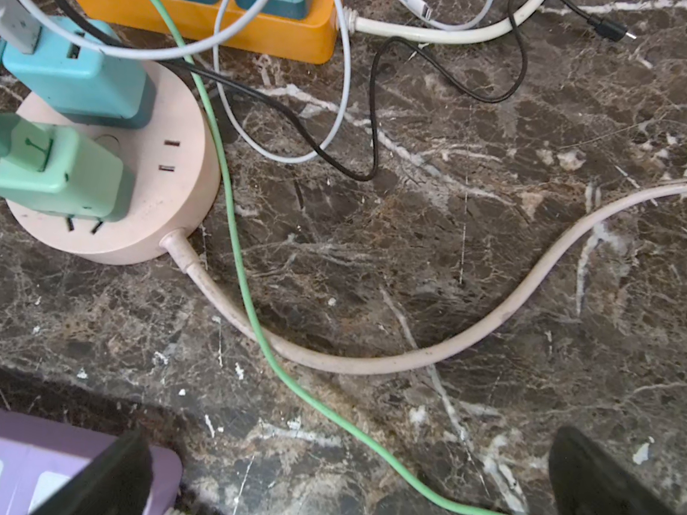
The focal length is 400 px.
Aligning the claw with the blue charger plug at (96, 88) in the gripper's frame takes 0.10 metres left and 0.06 metres up.
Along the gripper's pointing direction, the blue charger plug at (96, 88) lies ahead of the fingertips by 0.11 metres.
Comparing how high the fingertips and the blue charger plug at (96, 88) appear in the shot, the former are lower.
